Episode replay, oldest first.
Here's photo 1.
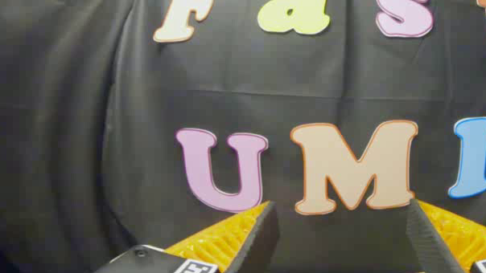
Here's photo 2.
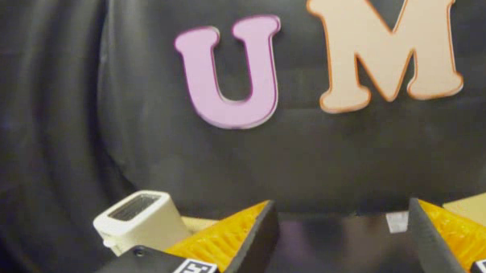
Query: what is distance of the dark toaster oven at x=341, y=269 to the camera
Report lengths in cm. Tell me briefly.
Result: Somewhere near 39.5 cm.
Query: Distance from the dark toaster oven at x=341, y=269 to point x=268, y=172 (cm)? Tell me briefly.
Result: Roughly 33.6 cm in a straight line.
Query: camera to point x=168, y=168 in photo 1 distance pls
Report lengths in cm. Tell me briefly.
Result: The camera is 85.8 cm from point x=168, y=168 in photo 1.
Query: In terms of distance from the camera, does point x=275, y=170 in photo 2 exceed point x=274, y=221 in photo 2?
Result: yep
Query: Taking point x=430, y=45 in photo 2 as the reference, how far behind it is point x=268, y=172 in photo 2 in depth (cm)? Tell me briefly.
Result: My estimate is 23.9 cm.
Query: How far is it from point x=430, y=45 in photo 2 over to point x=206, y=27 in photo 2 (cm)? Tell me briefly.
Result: I get 54.4 cm.
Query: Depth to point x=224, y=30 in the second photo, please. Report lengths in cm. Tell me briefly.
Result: 60.2 cm.
